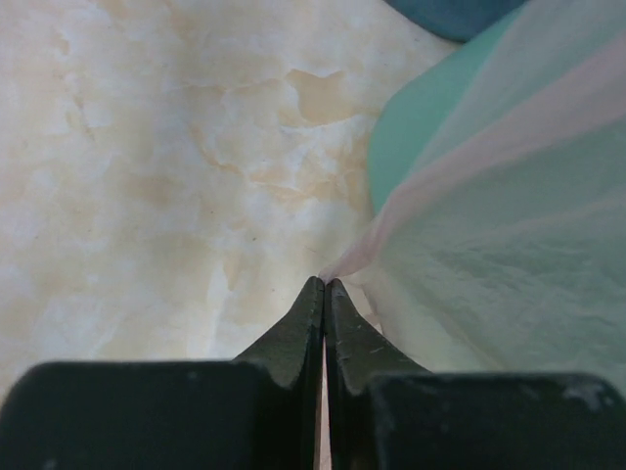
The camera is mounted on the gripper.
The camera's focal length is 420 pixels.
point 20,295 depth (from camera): 0.190 m
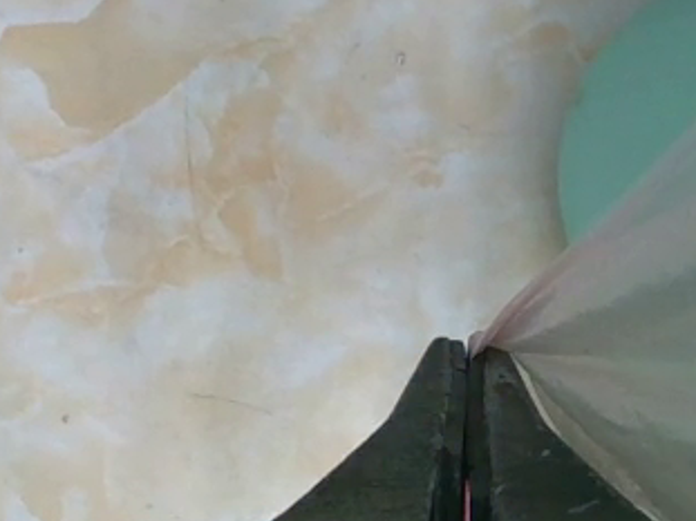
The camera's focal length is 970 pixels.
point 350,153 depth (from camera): 0.233 m
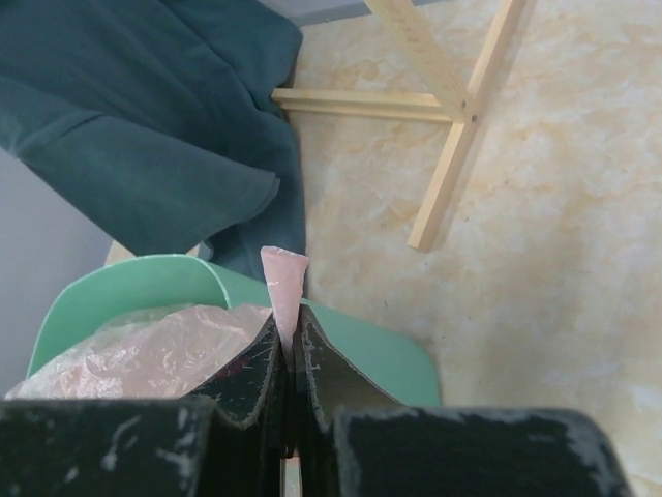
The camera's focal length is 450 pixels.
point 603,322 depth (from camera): 0.339 m
